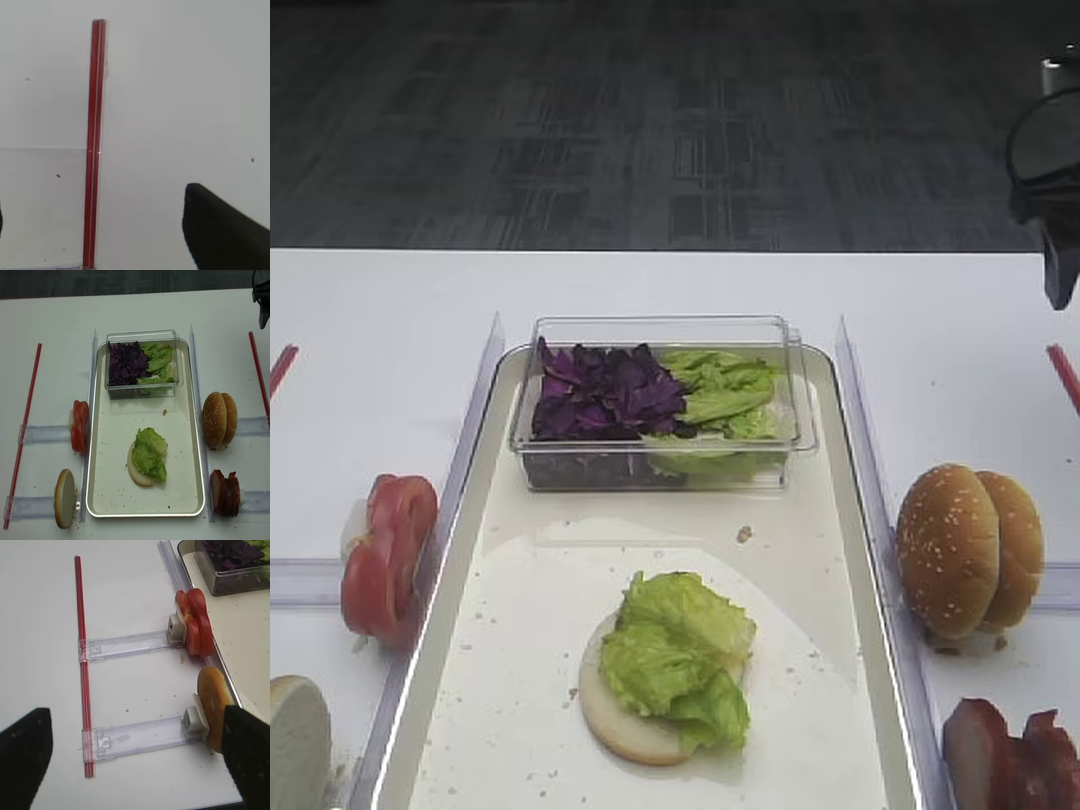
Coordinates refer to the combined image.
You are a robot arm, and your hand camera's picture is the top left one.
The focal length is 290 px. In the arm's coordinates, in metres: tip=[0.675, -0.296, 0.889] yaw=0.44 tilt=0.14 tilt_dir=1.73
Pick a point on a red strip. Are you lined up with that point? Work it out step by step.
Red strip: pixel (95, 139)
Where the gripper would land: (85, 131)
Error right in the image: about 0.007 m
Error up in the image: about -0.008 m
Image right, in the arm's axes = (cos(yaw), sin(yaw)) = (cos(0.44), sin(0.44)) = (0.905, 0.426)
Image up, in the arm's axes = (-sin(yaw), cos(yaw)) = (-0.426, 0.905)
Move = error right * image right + error up * image up = 0.007 * (0.905, 0.426) + (-0.008) * (-0.426, 0.905) = (0.010, -0.004) m
New position = tip + move = (0.675, -0.296) + (0.010, -0.004) = (0.685, -0.300) m
Length of the move = sqrt(0.010^2 + (-0.004)^2) = 0.011 m
Lined up (within 0.02 m)? 0.011 < 0.02, so yes
